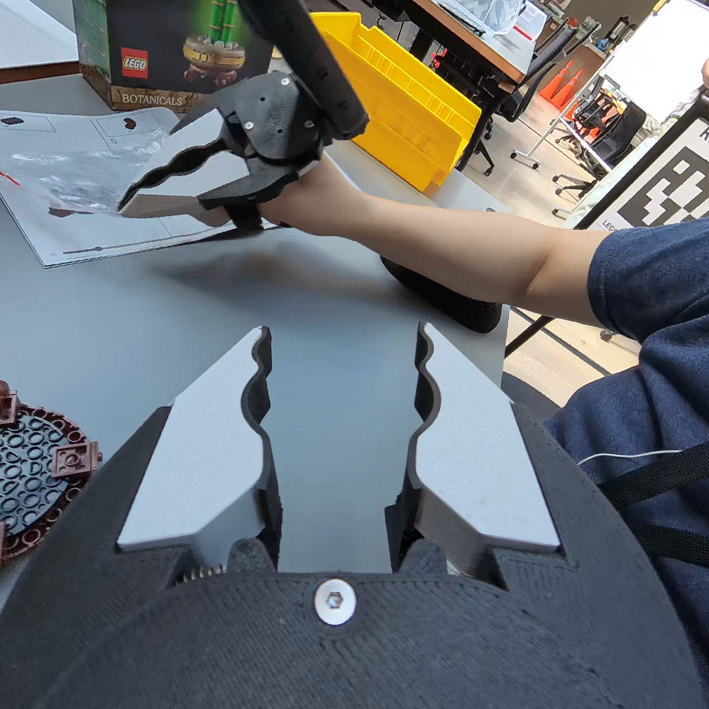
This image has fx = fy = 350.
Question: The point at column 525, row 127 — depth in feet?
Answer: 15.9 ft

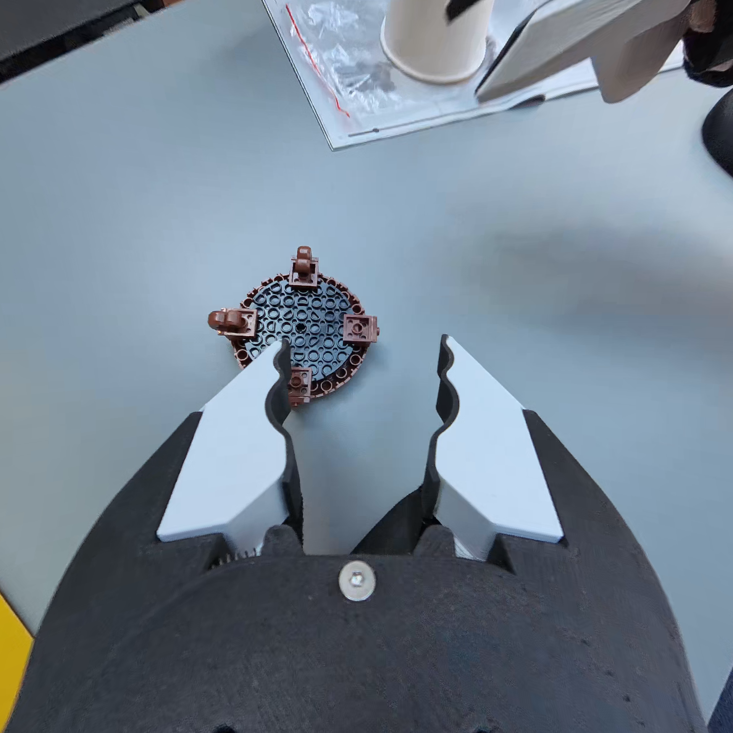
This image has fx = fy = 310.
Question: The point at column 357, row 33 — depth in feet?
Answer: 0.9 ft

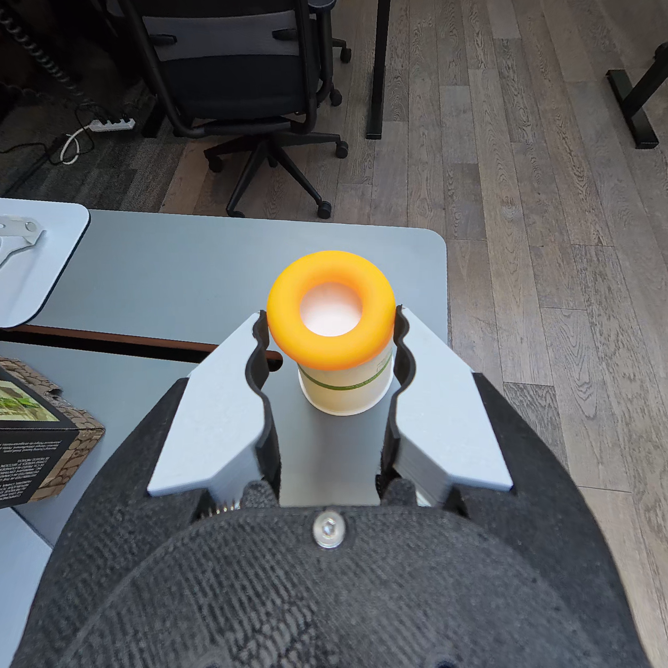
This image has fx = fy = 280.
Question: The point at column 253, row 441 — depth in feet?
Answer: 0.2 ft

